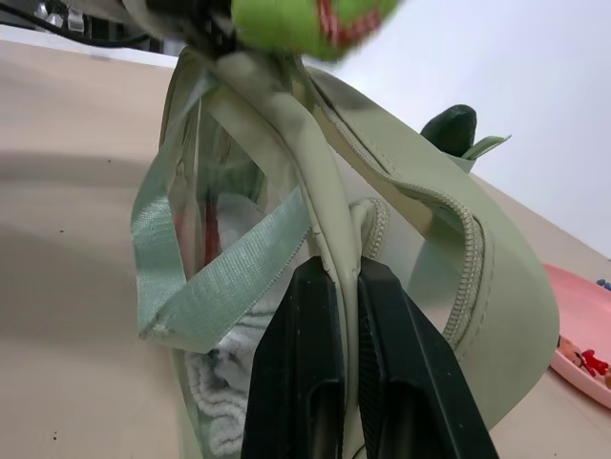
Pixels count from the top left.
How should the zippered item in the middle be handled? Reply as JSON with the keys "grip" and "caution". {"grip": "pinch the soft material firmly but gently", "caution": "avoid pulling hard on the zip or tipping out the contents"}
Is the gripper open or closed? Closed on some material
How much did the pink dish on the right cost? I can't tell what the pink dish cost from a photo.
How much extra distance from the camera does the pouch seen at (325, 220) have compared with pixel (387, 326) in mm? 21
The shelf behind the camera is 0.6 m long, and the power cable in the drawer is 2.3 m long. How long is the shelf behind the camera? The shelf behind the camera is 0.6 m long.
